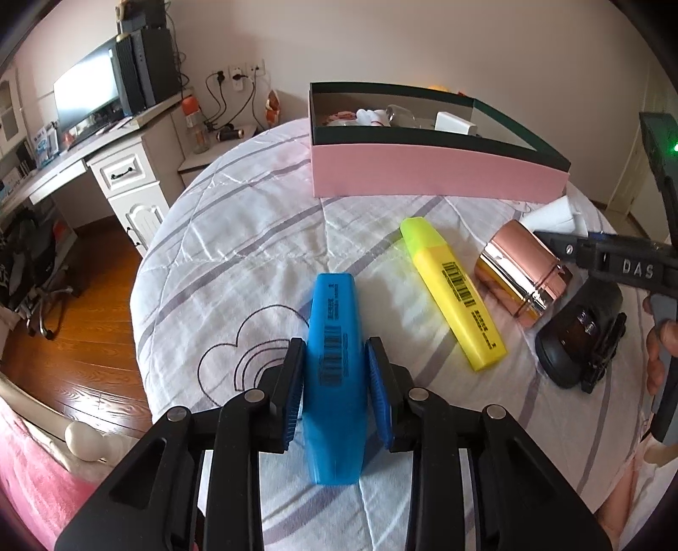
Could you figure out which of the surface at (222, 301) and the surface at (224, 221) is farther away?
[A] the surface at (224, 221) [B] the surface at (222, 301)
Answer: A
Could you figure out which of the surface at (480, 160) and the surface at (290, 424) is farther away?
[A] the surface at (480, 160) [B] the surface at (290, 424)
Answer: A
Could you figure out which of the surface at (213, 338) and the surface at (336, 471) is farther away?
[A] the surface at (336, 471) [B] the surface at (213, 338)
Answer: B
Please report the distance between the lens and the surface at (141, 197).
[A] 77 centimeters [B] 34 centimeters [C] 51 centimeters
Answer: A
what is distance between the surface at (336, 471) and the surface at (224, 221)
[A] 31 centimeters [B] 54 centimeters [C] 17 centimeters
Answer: C
